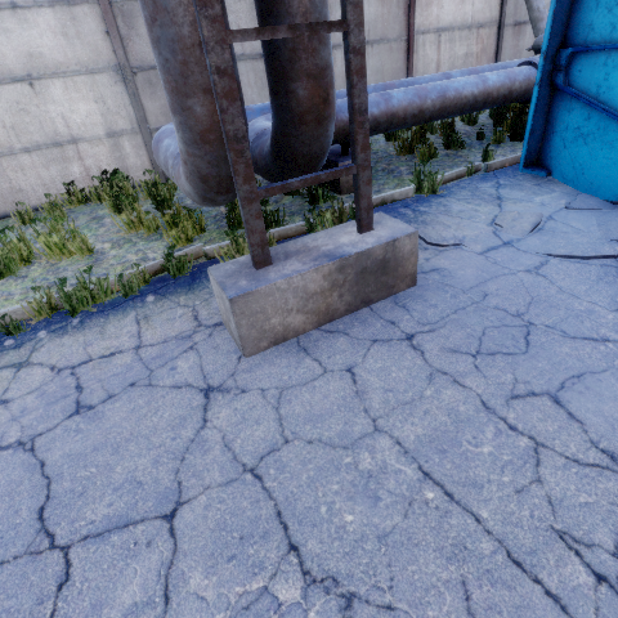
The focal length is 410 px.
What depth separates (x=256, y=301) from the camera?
10.4 ft

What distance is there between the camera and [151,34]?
9.42 ft

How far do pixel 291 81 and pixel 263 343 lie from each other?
2.13m

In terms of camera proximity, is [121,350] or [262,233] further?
[121,350]

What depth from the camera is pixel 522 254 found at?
13.6 ft

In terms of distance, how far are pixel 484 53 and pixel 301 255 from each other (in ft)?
31.6

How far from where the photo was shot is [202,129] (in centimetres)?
315

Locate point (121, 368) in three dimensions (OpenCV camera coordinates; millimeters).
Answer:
(-1495, 471, 3498)

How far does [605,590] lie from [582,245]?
3.33m

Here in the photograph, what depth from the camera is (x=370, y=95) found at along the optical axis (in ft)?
19.1

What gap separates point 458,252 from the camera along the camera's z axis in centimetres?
433

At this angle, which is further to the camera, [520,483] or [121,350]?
[121,350]

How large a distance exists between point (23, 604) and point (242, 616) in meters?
1.07

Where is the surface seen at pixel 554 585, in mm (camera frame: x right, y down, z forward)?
(1102, 1231, 1827)

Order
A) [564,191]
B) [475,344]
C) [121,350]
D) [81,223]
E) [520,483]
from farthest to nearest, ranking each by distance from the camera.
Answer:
[81,223] → [564,191] → [121,350] → [475,344] → [520,483]

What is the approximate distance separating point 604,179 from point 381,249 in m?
3.53

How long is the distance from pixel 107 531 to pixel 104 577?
24 centimetres

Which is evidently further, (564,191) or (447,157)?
(447,157)

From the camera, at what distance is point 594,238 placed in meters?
4.10

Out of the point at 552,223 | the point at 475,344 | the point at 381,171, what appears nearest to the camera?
the point at 475,344

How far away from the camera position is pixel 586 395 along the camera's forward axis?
2603 millimetres

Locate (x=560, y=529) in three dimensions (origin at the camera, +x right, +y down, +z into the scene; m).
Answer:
(1.25, 1.09, 2.00)

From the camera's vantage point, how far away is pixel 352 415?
277 centimetres
